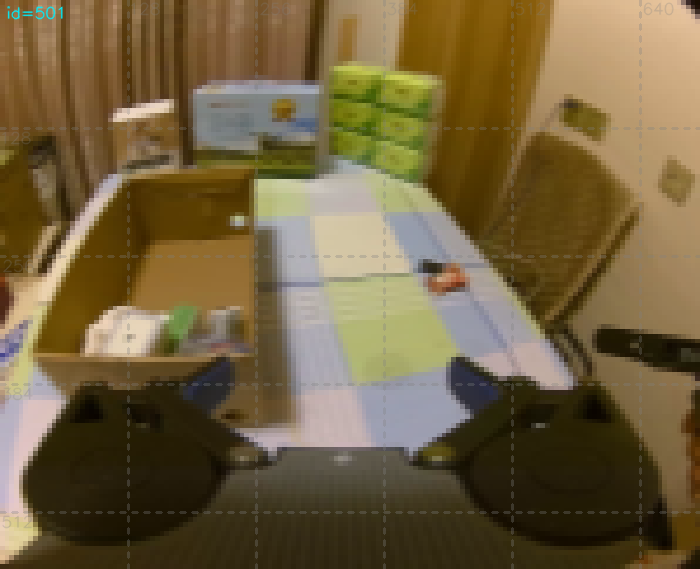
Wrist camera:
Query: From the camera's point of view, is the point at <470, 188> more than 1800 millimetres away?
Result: no
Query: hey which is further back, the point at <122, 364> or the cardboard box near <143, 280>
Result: The cardboard box near <143, 280>, it's more distant.
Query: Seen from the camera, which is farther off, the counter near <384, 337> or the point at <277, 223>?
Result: The point at <277, 223> is further.
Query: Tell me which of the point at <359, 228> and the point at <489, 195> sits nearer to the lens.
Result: the point at <359, 228>
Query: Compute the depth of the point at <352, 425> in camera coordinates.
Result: Its depth is about 320 millimetres.
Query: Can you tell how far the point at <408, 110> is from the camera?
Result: 643 millimetres or so.
